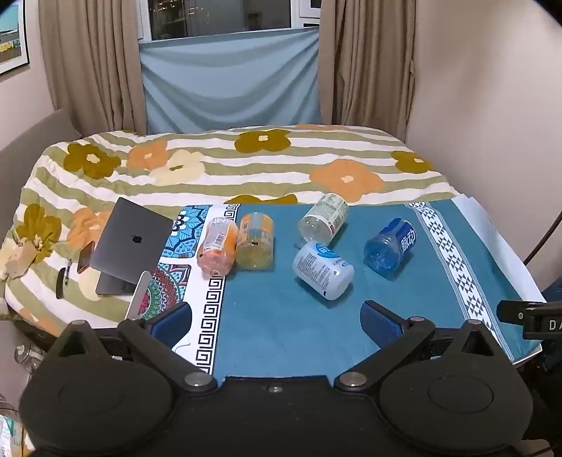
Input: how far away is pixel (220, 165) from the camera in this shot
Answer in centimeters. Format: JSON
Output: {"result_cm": 104.0}
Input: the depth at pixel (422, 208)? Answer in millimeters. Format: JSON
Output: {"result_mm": 541}
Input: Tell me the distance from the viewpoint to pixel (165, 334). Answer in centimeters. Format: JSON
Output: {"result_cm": 10.4}
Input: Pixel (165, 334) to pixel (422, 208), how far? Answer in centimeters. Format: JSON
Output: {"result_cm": 60.0}
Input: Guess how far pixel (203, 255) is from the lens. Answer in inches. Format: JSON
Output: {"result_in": 15.1}
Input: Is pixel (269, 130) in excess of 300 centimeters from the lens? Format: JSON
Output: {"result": false}
